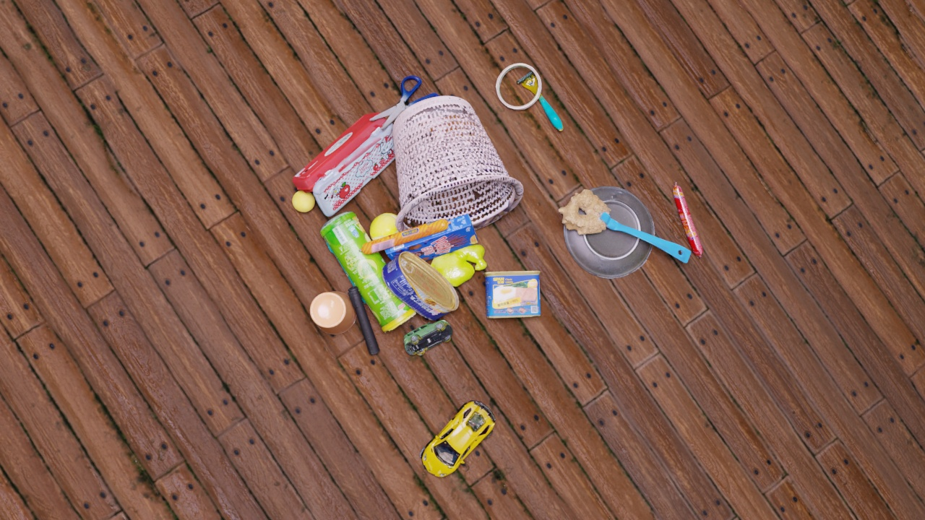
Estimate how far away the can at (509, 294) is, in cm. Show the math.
Opposite edges: (485, 295), (540, 295)
Actual span parallel to the image plane ≈ 9.9 cm
Span in the image = 540 − 485 = 55 px
Focal length ≈ 660 px
Distance = focal length × actual span ÷ span in the image = 660 × 9.9 ÷ 55 = 118.8 cm
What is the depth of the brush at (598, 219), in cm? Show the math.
Opposite edges: (561, 207), (688, 261)
Actual span parallel to the image plane ≈ 25.4 cm
Span in the image = √((688 − 561)² + (261 − 207)²) = 138 px
Distance = focal length × actual span ÷ span in the image = 660 × 25.4 ÷ 138 = 121.5 cm
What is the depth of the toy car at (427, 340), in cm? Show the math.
Opposite edges: (404, 349), (450, 325)
Actual span parallel to the image plane ≈ 9.3 cm
Span in the image = √((450 − 404)² + (349 − 325)²) = 52 px
Distance = focal length × actual span ÷ span in the image = 660 × 9.3 ÷ 52 = 118.0 cm
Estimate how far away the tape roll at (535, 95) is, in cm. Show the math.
Opposite edges: (519, 62), (519, 110)
Actual span parallel to the image plane ≈ 9.2 cm
Span in the image = 110 − 62 = 48 px
Distance = focal length × actual span ÷ span in the image = 660 × 9.2 ÷ 48 = 126.5 cm
